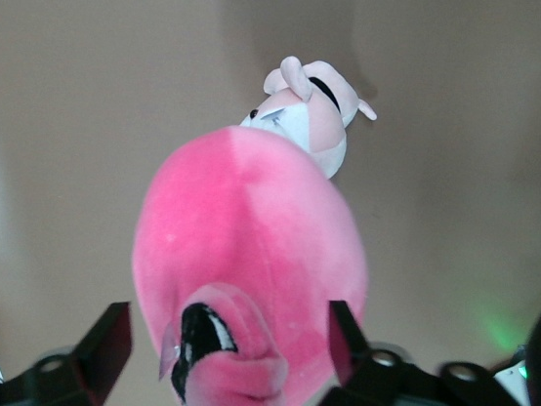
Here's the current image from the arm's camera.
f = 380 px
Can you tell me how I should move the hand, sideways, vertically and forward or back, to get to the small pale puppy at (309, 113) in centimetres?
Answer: 6.4 centimetres to the right, 9.3 centimetres up and 20.4 centimetres forward
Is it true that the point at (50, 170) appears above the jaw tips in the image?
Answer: yes
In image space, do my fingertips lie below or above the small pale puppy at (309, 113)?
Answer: below
